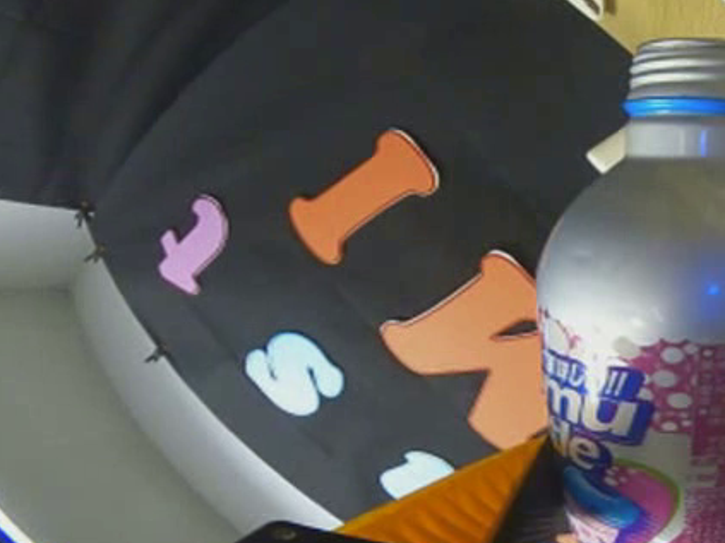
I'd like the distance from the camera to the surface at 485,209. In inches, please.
29.2 inches

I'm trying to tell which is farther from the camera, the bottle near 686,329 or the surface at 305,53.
The surface at 305,53

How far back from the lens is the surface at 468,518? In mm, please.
103 millimeters

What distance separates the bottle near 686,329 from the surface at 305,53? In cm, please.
80.0 centimeters

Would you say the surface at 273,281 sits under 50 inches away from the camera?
Yes

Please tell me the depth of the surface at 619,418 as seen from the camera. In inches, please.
3.7 inches

